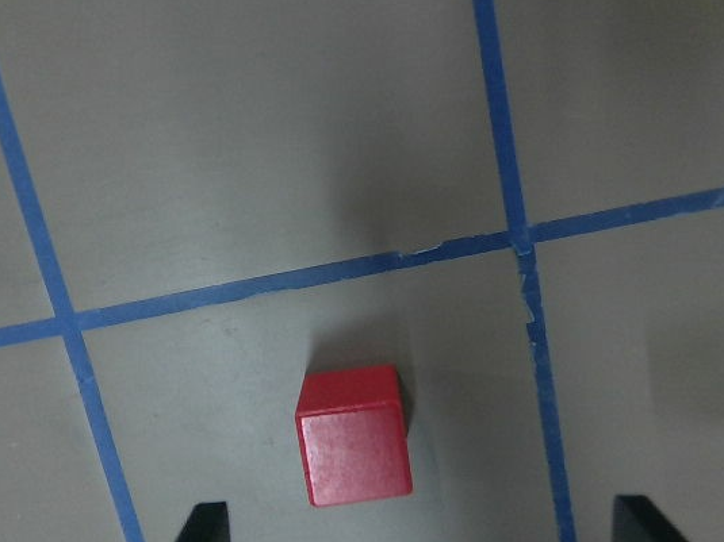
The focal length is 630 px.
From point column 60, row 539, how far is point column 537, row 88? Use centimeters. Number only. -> 35.2
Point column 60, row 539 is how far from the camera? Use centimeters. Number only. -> 34.9
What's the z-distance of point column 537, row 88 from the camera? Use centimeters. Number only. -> 30.5
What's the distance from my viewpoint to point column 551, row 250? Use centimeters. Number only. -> 32.0
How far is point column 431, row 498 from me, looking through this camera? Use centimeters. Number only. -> 34.7
